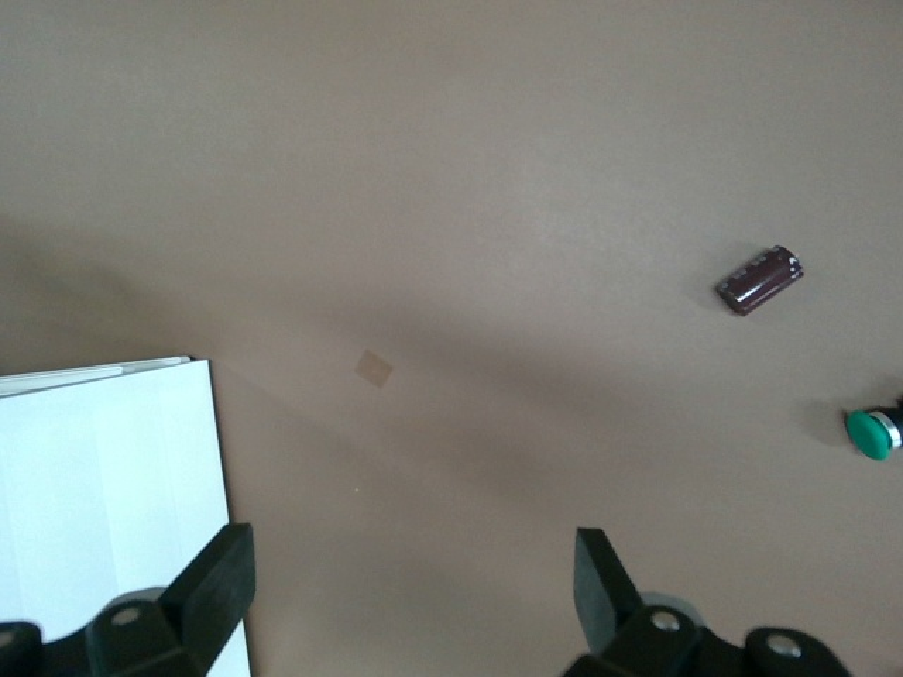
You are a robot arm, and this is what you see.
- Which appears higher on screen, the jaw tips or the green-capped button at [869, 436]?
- the green-capped button at [869, 436]
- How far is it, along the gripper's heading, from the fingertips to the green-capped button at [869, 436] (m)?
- around 0.231 m
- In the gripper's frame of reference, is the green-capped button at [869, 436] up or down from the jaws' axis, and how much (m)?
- 0.039 m down
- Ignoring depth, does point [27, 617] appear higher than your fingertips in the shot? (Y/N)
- N
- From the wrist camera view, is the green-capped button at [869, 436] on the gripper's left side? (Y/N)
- N
